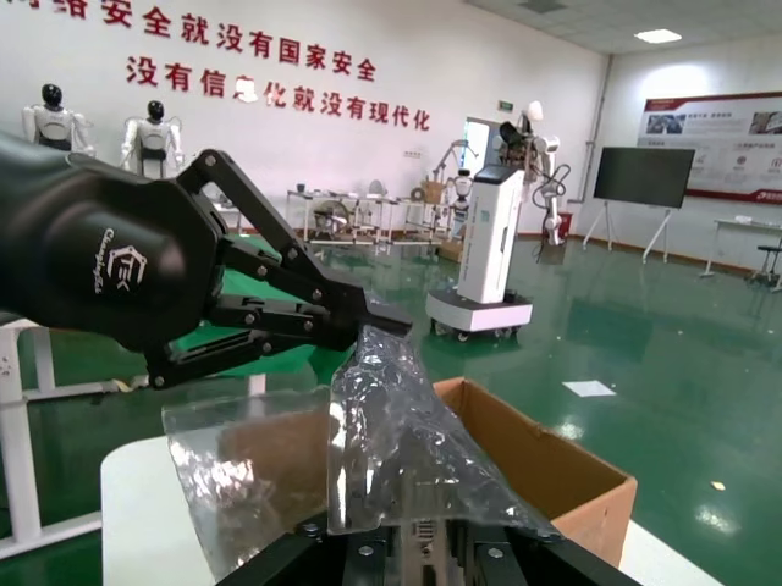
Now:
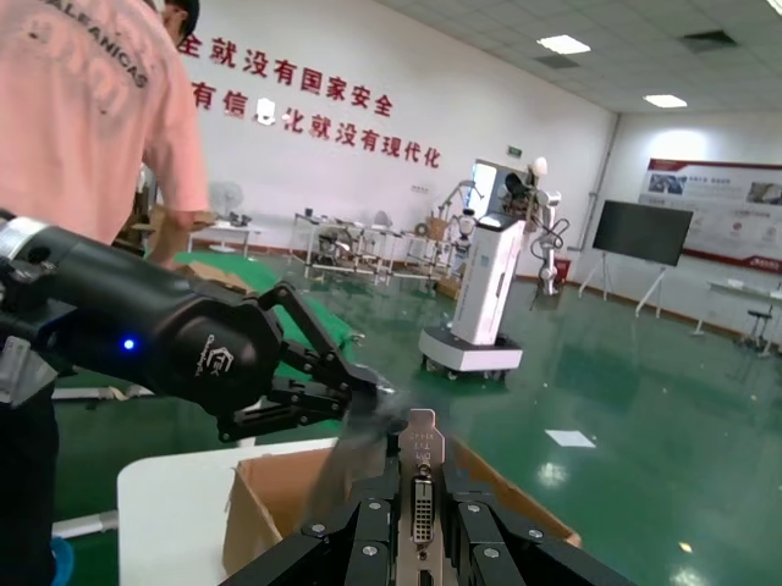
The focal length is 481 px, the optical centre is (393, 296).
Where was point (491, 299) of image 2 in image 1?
[496, 255]
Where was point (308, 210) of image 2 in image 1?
[300, 186]
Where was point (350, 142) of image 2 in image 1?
[335, 111]
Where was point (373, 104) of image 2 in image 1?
[355, 69]
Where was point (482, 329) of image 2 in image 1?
[488, 286]
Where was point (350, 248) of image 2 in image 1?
[346, 221]
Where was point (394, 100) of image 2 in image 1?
[376, 63]
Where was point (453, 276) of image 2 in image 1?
[455, 239]
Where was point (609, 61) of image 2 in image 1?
[596, 1]
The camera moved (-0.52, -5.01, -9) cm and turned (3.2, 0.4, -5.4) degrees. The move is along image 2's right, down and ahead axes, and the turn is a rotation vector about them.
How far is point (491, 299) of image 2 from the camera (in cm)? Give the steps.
Match in image 1: (496, 255)
Lens distortion: small
Corrected for the turn = (496, 255) rotated by (-3.2, -0.4, 5.4) degrees = (494, 292)
Disparity in y = 292 − 299 = -7 px, too small to triangulate
Depth ≈ 335.7 cm
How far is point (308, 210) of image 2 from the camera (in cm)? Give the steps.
Match in image 1: (300, 186)
Lens distortion: small
Corrected for the turn = (300, 186) rotated by (-3.2, -0.4, 5.4) degrees = (307, 205)
Disparity in y = 205 − 210 = -5 px, too small to triangulate
Depth ≈ 615.8 cm
